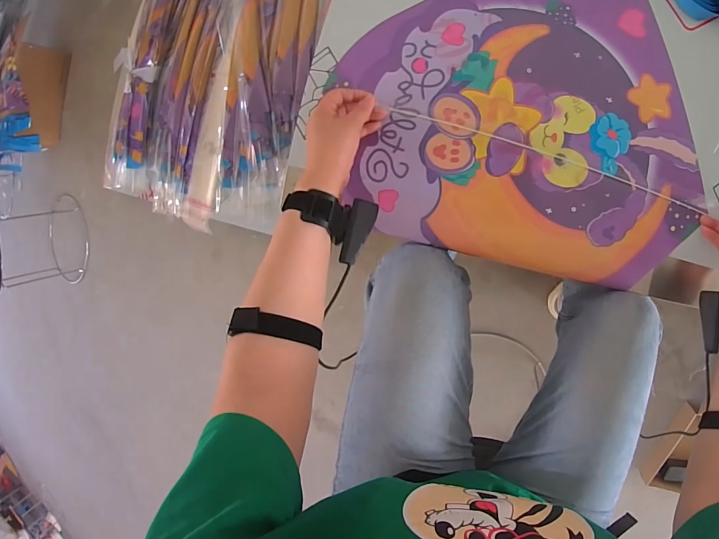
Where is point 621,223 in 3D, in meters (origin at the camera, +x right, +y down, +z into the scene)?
(0.306, -0.054, 0.417)

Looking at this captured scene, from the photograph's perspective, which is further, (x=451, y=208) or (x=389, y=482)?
(x=451, y=208)

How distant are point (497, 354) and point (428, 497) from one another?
697 millimetres

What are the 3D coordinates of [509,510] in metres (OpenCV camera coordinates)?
(0.110, 0.203, 0.285)

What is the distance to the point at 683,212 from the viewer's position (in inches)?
15.19

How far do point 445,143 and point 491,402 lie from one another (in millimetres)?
755

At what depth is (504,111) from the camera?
0.439 metres

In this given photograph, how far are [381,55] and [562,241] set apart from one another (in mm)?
323

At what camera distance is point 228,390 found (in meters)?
0.346

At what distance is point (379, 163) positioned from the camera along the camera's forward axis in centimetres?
50.0

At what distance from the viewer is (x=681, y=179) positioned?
0.381 m

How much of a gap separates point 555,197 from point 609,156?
8.6 cm

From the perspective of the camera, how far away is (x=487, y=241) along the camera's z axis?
47.1 centimetres

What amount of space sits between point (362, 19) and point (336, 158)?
213 mm

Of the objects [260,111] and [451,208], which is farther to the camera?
[260,111]

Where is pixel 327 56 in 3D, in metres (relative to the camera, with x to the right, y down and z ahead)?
(-0.056, -0.276, 0.497)

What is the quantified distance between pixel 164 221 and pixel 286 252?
0.923 m

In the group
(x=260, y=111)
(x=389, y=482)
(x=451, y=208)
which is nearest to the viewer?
(x=389, y=482)

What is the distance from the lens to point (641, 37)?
359 mm

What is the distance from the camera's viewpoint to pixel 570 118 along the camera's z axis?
41.6 centimetres

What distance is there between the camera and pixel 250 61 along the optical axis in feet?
2.817

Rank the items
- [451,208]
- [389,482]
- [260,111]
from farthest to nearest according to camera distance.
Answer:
[260,111]
[451,208]
[389,482]
